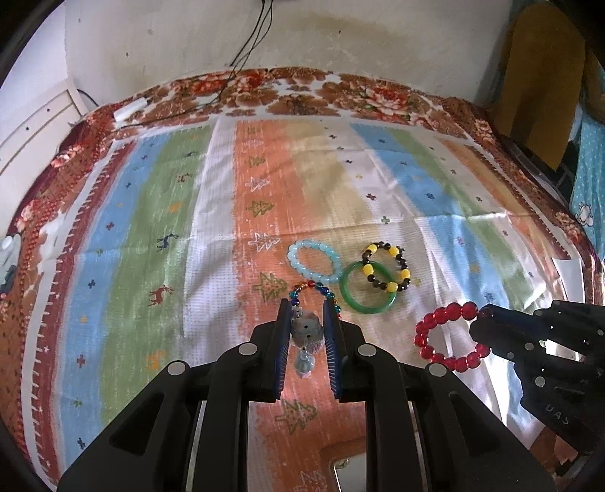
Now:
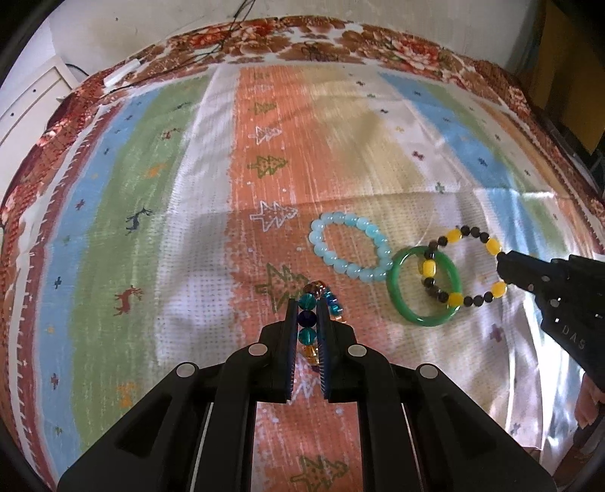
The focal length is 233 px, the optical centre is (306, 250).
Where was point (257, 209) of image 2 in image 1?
[253, 238]
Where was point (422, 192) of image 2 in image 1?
[369, 224]
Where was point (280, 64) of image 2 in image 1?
[268, 119]
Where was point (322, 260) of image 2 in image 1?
[296, 270]
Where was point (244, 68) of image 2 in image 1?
[240, 122]
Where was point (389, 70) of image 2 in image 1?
[360, 120]
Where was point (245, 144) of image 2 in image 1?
[243, 191]
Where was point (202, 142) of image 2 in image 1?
[210, 187]
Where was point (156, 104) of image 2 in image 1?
[168, 149]
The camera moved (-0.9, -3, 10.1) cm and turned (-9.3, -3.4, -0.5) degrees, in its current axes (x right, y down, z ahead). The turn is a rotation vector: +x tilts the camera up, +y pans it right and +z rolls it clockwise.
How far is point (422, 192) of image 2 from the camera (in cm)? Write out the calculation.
Match in image 1: (369, 224)
Lens distortion: too large to triangulate
Depth ≈ 22.8 cm
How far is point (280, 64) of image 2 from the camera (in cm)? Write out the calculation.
Match in image 1: (268, 119)
Lens distortion: too large to triangulate
Depth ≈ 39.2 cm
